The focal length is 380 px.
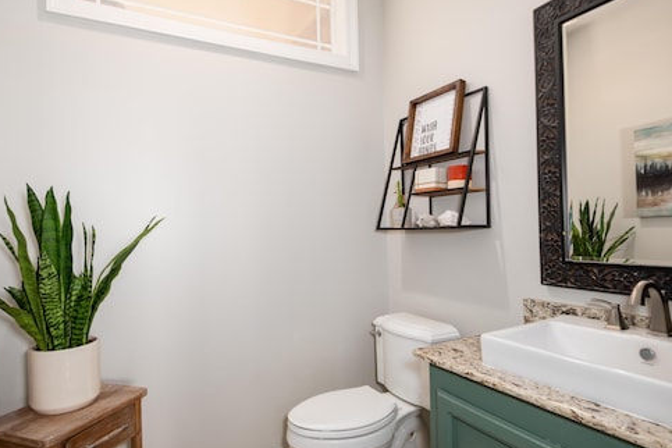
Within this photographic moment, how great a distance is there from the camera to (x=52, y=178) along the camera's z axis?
4.96ft

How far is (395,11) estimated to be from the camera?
2.21 metres

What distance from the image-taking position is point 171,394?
1.73 m

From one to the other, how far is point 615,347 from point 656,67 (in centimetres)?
86

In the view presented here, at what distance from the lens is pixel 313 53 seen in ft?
6.76

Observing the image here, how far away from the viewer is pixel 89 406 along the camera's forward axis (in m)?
1.30

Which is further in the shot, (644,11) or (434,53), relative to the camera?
(434,53)

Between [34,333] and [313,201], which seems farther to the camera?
[313,201]

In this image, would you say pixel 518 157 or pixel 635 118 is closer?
pixel 635 118

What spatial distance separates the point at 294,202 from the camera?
203 centimetres

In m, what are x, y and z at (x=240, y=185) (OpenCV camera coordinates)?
(-0.49, -0.19, 1.88)

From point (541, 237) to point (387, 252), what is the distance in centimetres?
98

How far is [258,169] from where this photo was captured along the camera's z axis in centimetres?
193

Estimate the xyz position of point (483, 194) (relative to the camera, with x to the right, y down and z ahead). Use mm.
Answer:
(650, -135, 1722)

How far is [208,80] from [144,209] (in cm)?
70

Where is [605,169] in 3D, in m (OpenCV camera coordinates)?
(0.89, -0.18, 1.31)

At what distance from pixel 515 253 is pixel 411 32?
132cm

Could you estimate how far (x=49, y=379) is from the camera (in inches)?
48.3

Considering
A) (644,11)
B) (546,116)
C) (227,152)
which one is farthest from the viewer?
(227,152)

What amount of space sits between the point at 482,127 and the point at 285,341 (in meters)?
1.43

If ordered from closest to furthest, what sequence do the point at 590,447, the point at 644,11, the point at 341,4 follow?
the point at 590,447, the point at 644,11, the point at 341,4

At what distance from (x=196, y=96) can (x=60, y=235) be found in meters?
0.87

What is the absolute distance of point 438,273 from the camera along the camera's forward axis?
6.42 feet
